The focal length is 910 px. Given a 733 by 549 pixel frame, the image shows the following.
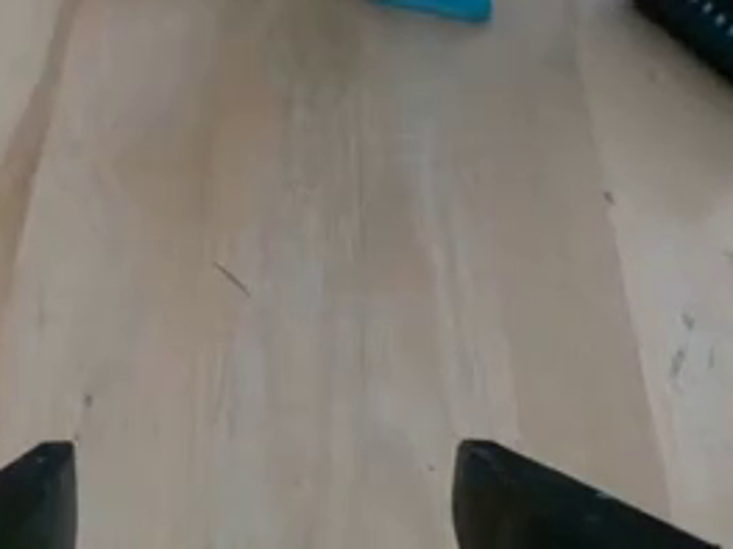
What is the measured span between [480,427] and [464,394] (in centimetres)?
1.0

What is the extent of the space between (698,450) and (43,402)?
192mm

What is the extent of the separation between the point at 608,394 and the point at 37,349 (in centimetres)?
16.7

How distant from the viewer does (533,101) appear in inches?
13.62

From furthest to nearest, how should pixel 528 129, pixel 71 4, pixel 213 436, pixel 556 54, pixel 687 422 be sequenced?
pixel 556 54 → pixel 528 129 → pixel 687 422 → pixel 71 4 → pixel 213 436

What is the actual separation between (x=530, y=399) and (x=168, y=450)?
110 mm

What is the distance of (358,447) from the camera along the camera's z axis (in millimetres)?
225

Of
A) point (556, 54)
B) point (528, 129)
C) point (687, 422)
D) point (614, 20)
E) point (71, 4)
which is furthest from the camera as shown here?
point (614, 20)

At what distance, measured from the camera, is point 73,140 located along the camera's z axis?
0.234m

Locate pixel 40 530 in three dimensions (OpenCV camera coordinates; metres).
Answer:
(-0.031, 0.024, 0.080)

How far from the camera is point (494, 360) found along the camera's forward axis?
0.265 meters

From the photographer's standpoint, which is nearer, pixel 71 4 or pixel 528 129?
pixel 71 4

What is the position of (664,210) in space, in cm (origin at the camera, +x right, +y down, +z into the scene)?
(10.1, -2.2, 34.5)

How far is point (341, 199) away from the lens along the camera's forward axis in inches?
10.65

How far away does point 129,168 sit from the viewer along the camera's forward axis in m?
0.238

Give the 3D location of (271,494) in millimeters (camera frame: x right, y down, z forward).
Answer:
(-22, 51, 206)

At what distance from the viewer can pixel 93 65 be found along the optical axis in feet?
0.825

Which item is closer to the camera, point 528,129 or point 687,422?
point 687,422

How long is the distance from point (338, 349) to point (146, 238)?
0.058m

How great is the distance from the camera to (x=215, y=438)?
0.207m

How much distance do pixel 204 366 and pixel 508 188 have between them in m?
0.136

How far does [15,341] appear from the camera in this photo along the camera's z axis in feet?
0.634
